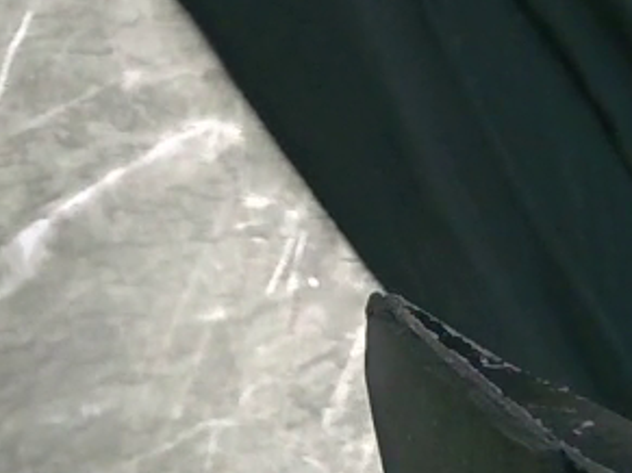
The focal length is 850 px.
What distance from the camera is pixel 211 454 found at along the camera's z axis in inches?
12.51

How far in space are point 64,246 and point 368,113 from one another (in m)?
0.14

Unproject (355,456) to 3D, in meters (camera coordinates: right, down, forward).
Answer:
(0.015, 0.092, 0.366)

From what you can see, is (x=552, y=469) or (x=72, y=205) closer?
(x=552, y=469)

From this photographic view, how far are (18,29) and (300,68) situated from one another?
0.365ft

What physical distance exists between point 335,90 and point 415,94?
0.05 metres

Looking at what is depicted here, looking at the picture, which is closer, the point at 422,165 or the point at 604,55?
the point at 422,165

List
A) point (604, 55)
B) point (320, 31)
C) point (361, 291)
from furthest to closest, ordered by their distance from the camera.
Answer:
1. point (604, 55)
2. point (361, 291)
3. point (320, 31)

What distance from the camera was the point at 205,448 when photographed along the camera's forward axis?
31.5cm

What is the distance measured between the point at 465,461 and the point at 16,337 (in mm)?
195

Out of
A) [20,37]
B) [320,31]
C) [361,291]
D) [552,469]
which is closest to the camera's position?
[552,469]

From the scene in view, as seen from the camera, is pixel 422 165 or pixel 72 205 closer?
pixel 72 205

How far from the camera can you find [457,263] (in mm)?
394

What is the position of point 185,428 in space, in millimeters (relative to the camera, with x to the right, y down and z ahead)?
(-48, 70, 309)

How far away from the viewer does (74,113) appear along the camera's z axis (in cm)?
27.2

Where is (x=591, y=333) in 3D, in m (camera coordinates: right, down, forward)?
(0.140, 0.049, 0.469)

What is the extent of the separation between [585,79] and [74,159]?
27.7 cm

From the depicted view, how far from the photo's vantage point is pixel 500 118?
15.98 inches

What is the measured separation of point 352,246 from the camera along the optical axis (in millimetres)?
355

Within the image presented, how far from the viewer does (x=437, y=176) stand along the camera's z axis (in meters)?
0.38

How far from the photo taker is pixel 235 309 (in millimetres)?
320

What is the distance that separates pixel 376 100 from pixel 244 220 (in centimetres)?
7.8

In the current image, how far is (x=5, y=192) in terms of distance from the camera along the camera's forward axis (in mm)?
258
